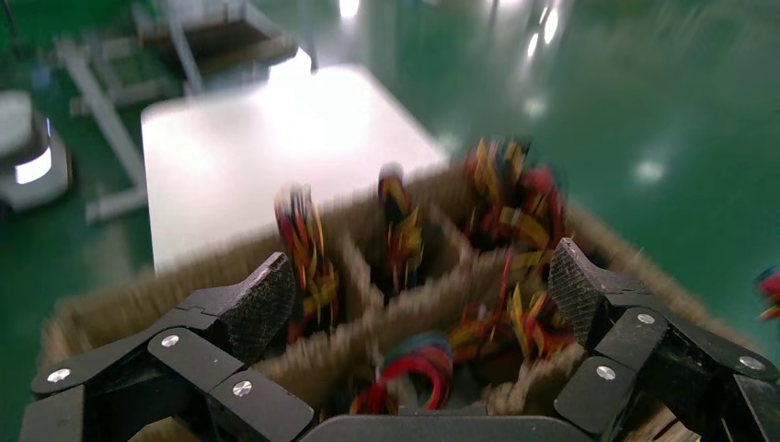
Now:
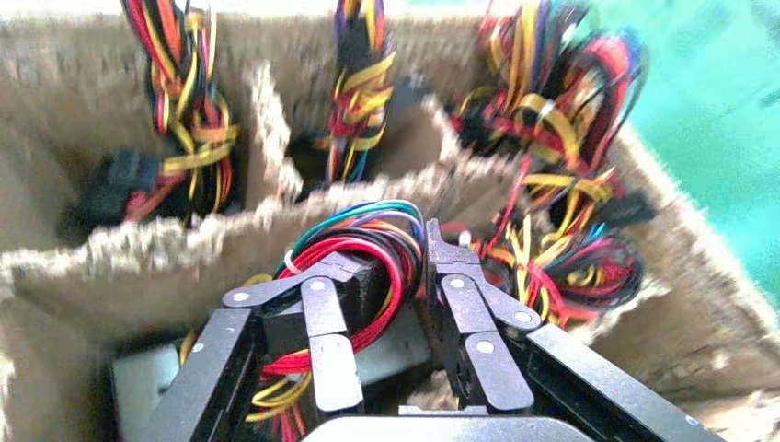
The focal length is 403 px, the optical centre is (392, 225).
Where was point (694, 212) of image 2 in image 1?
[635, 252]
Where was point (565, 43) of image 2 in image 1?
[518, 172]
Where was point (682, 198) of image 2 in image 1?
[625, 245]
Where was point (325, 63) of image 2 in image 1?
[378, 219]
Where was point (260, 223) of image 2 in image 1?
[366, 328]
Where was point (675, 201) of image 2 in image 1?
[620, 248]
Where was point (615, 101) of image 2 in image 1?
[553, 202]
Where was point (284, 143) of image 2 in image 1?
[368, 275]
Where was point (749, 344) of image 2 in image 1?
hidden
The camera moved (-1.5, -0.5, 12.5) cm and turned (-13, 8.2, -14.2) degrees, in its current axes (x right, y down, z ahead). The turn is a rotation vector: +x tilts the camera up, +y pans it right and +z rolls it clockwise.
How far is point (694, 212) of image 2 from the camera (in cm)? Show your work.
Match in image 1: (635, 252)
Lens distortion: small
Without the rotation = (635, 252) rotated by (13, -8.2, 14.2) degrees = (560, 210)
Disparity in x = 560 - 694 = -134 px
Pixels from centre = 560 - 392 = 168 px
Depth = (focal length × move right - pixels from centre × move ahead) / disparity = (403 × (-1.5) - 168 × 12.5) / (-134) = (-604.5 - 2100) / (-134) = -2704.5 / (-134) = 20.2 cm
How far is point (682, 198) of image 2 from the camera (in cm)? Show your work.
Match in image 1: (625, 245)
Lens distortion: small
Without the rotation = (625, 245) rotated by (13, -8.2, 14.2) degrees = (554, 202)
Disparity in x = 554 - 682 = -128 px
Pixels from centre = 554 - 392 = 162 px
Depth = (focal length × move right - pixels from centre × move ahead) / disparity = (403 × (-1.5) - 162 × 12.5) / (-128) = (-604.5 - 2025) / (-128) = -2629.5 / (-128) = 20.5 cm
